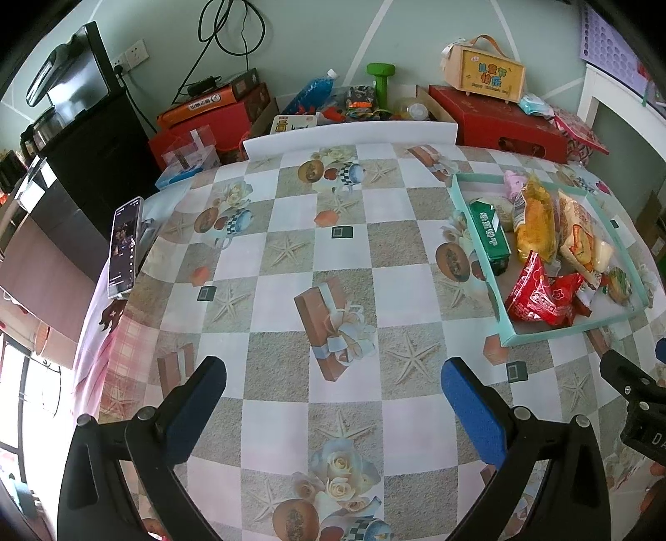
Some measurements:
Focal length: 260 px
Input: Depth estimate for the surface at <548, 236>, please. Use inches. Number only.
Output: 7.1
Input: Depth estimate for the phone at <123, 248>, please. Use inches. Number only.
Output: 11.8
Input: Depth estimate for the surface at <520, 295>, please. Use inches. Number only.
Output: 7.4
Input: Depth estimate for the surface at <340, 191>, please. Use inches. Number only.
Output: 13.1
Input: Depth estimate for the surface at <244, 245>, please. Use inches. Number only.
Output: 11.9
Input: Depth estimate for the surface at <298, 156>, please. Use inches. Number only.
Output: 14.8
